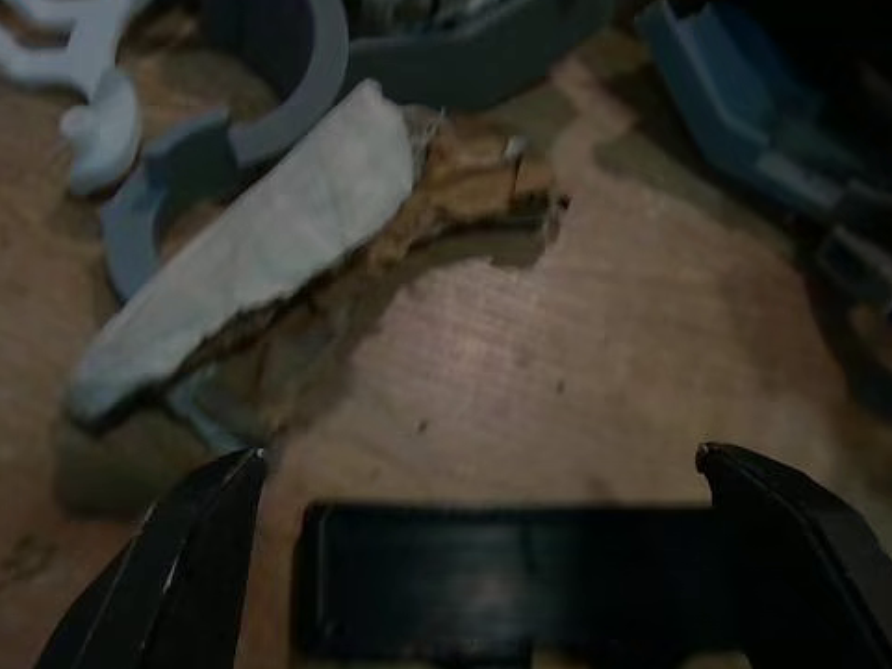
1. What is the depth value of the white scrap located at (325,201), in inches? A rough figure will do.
About 5 inches.
